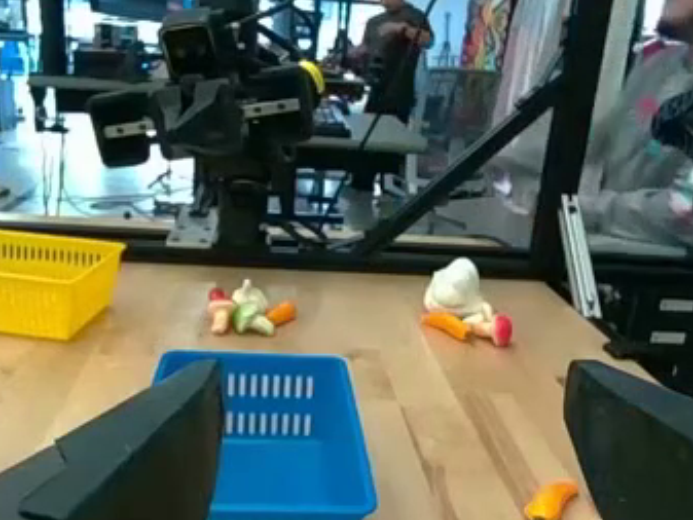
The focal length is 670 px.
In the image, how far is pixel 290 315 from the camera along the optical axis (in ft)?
2.020

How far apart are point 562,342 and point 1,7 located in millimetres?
3671

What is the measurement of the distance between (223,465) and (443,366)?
224mm

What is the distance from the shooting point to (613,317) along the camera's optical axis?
0.817 metres

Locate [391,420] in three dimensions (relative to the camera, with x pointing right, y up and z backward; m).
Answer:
(0.032, -0.113, -0.465)

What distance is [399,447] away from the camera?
432 millimetres

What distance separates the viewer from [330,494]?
1.215 ft

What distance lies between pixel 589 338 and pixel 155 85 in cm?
46.1

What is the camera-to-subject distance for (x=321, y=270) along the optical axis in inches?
29.95

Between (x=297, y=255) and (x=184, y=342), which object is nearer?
(x=184, y=342)

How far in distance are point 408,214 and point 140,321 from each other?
1.099 feet

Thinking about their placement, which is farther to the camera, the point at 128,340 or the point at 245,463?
the point at 128,340

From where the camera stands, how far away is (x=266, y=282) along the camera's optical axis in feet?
2.322

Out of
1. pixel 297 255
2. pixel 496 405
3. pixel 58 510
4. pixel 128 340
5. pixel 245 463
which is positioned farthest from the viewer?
pixel 297 255

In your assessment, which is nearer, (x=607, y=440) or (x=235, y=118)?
(x=607, y=440)

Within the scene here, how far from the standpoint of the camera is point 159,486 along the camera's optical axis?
7.7cm

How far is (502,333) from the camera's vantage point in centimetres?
59.8

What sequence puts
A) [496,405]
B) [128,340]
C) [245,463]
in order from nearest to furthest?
[245,463], [496,405], [128,340]

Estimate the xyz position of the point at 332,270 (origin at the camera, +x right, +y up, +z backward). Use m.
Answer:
(-0.017, -0.012, -0.764)

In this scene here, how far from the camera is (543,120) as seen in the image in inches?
31.24

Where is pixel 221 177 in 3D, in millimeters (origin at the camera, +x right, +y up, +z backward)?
(-136, 88, -723)

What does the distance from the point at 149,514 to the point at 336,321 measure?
1.811ft

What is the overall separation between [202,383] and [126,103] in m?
0.527
